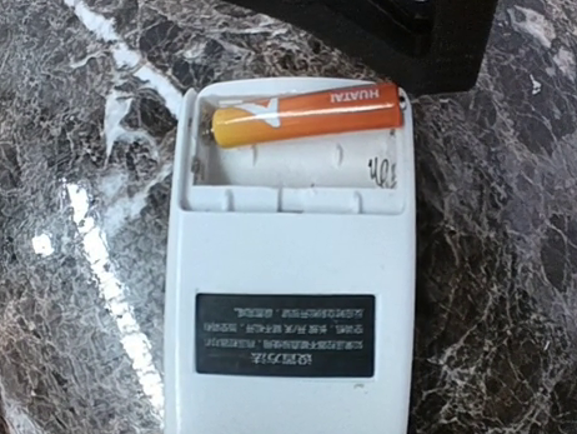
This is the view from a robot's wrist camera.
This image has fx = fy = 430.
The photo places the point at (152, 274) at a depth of 0.11 metres.
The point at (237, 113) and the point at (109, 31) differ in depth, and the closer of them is the point at (237, 113).
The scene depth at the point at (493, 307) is 0.10 metres.
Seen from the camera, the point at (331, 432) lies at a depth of 0.08 metres.
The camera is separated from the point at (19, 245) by 0.11 metres.
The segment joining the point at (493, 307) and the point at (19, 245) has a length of 0.14 metres.
